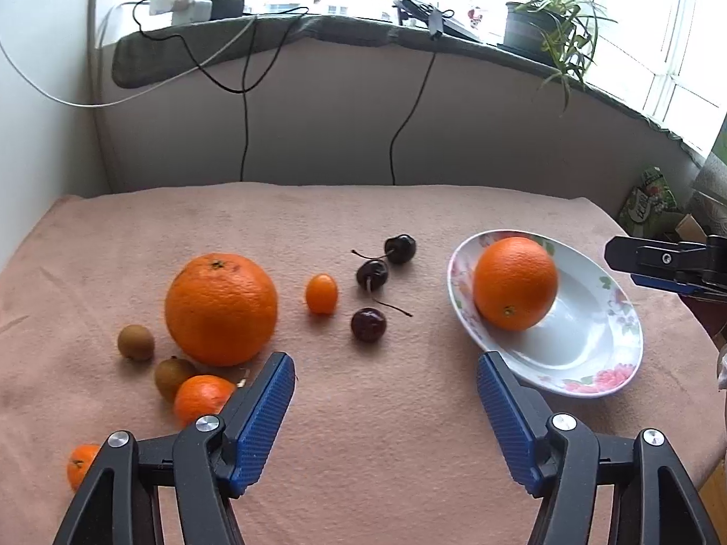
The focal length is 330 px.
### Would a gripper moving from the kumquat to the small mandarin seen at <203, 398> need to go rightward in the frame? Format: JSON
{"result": "no"}

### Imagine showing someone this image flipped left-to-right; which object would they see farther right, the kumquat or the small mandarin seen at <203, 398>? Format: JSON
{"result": "the small mandarin"}

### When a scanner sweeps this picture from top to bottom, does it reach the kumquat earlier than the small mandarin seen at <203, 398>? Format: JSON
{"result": "yes"}

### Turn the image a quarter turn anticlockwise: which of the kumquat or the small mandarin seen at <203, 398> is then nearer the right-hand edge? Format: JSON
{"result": "the small mandarin"}

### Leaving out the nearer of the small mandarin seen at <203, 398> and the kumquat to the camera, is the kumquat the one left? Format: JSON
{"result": "yes"}

